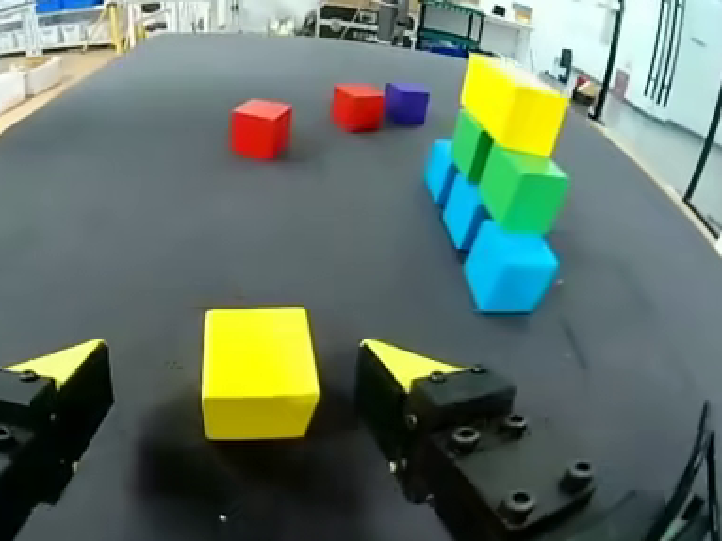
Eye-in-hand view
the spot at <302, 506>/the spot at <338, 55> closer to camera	The spot at <302, 506>
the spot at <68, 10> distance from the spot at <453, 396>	4822 mm
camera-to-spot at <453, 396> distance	76 mm
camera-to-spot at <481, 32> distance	3661 mm
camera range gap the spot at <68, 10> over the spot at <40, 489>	2631 mm
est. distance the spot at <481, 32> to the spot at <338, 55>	4094 mm
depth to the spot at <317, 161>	251 mm
